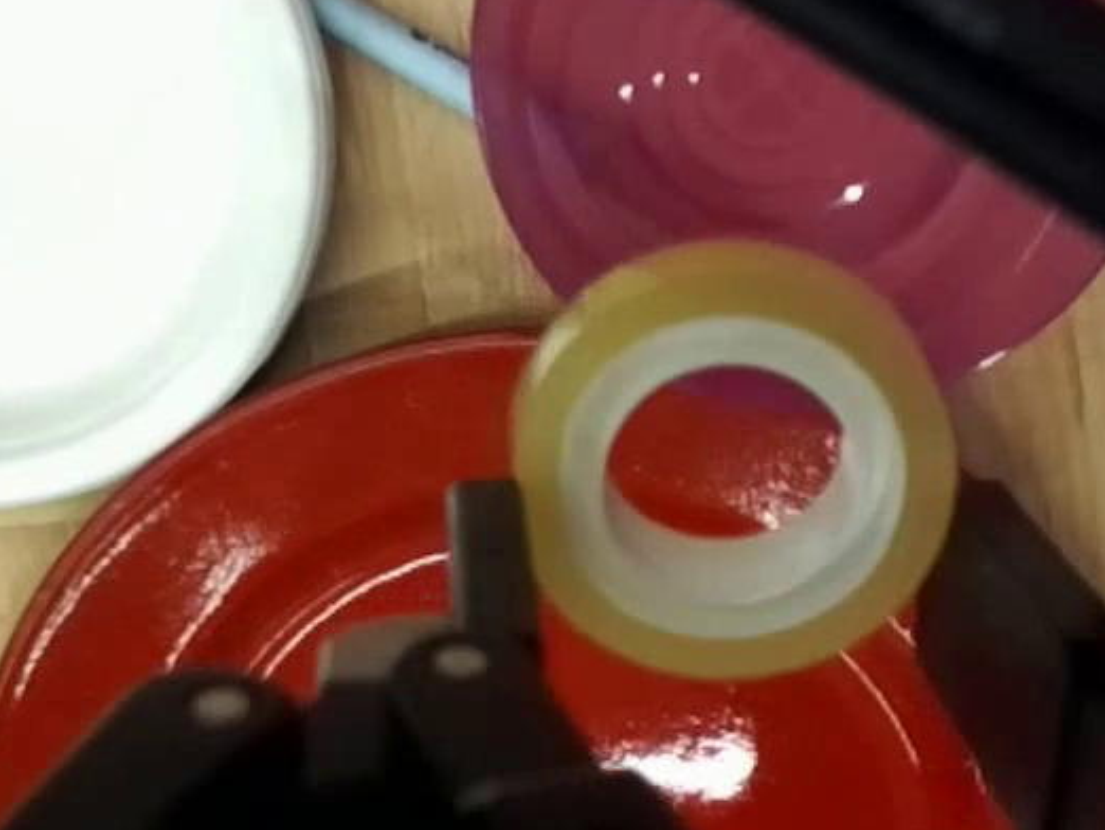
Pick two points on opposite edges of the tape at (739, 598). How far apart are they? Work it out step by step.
True size ≈ 5.0 cm
Opposite edges: (690, 246), (778, 673)
Apparent size = √((778 - 690)² + (673 - 246)²) = 436 px
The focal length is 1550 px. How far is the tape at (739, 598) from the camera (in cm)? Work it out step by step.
Depth = focal length · true size / apparent size = 1550 · 5.0 / 436 = 17.8 cm
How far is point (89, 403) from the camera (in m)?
0.329
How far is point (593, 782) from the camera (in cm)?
10.1
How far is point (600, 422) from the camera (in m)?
0.174
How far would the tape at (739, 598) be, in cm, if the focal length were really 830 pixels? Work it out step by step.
Depth = focal length · true size / apparent size = 830 · 5.0 / 436 = 9.5 cm
